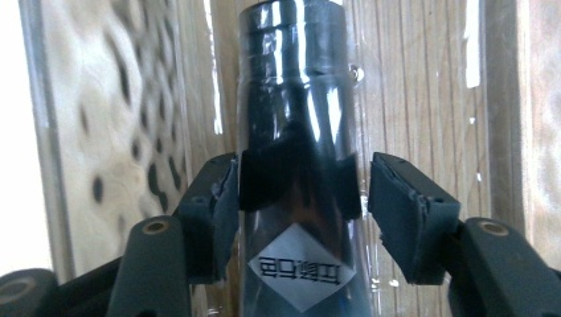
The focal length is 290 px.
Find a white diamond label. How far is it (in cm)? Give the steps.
Pixel: (295, 266)
Edge pixels: (270, 244), (330, 293)
Size in pixels = sqrt((330 - 270)^2 + (293 - 244)^2) = 77 px
True size ≈ 2.2 cm
Depth = focal length * true size / size in pixels = 290 * 2.2 / 77 = 8.3 cm
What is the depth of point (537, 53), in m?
0.117
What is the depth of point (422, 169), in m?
0.127
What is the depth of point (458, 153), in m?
0.126
